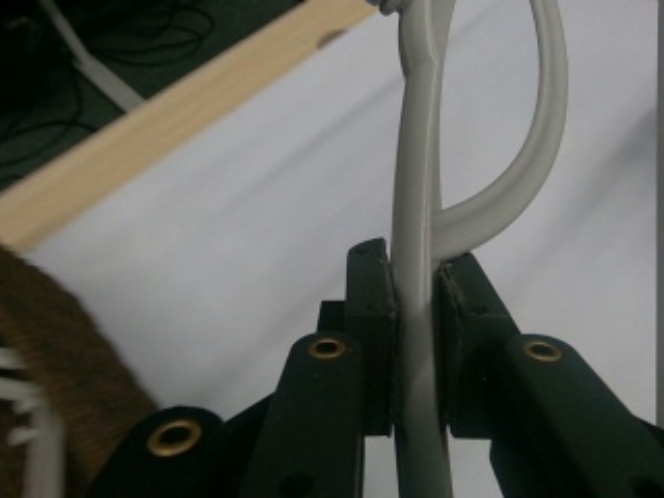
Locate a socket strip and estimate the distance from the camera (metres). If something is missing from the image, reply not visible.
not visible
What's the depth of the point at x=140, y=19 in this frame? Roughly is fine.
The camera is 1.68 m from the point at x=140, y=19.
